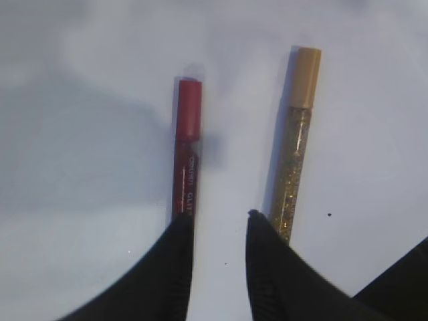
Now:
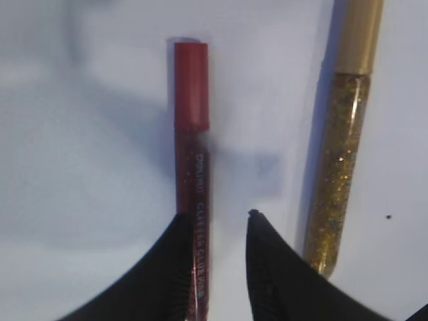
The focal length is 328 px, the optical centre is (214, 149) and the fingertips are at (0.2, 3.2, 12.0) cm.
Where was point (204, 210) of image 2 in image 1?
[192, 198]
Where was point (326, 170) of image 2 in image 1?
[281, 174]
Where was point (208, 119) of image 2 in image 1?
[199, 133]
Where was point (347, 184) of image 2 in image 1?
[295, 185]
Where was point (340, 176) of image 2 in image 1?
[291, 178]
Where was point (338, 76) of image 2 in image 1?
[290, 109]
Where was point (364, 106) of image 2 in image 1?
[306, 130]
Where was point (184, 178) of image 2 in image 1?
[179, 174]
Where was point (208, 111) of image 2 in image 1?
[199, 128]
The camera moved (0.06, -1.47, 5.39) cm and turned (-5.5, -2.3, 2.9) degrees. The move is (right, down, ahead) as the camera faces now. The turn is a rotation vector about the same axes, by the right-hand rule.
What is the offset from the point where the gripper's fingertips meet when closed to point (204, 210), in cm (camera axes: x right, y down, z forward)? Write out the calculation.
Match in image 1: (192, 198)
Lens distortion: small
Without the rotation = (192, 198) rotated by (5.5, 2.3, -2.9) degrees = (207, 167)
Parallax in y = 167 - 210 = -43 px
Pixels from centre = 167 - 149 = 18 px
Depth = (focal length * move down - pixels from centre * move ahead) / parallax = (328 * (-1.47) - 18 * 5.39) / (-43) = (-482.16 - 97.02) / (-43) = -579.18 / (-43) = 13.5 cm
Right of the camera = (x - centre x) * depth / focal length = (204 - 214) * 13.5 / 328 = -0.4 cm
Down from the camera = (y - centre y) * depth / focal length = (210 - 149) * 13.5 / 328 = 2.5 cm
From the fingertips = (right, down, depth) - fingertips = (-0.4, 2.5, 13.5) - (0.2, 3.2, 12.0) = (-0.6, -0.7, 1.5) cm
Between the fingers? no
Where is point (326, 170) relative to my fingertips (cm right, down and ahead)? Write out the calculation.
Match in image 1: (281, 174)
Lens distortion: small
Without the rotation = (281, 174) rotated by (5.5, 2.3, -2.9) degrees = (295, 139)
Parallax in x = 295 - 326 = -31 px
Pixels from centre = 295 - 214 = 81 px
Depth = (focal length * move right - pixels from centre * move ahead) / parallax = (328 * 0.06 - 81 * 5.39) / (-31) = (19.68 - 436.59) / (-31) = -416.91 / (-31) = 13.4 cm
Right of the camera = (x - centre x) * depth / focal length = (326 - 214) * 13.4 / 328 = 4.6 cm
Down from the camera = (y - centre y) * depth / focal length = (170 - 149) * 13.4 / 328 = 0.9 cm
From the fingertips = (right, down, depth) - fingertips = (4.6, 0.9, 13.4) - (0.2, 3.2, 12.0) = (4.4, -2.3, 1.4) cm
Between the fingers? no
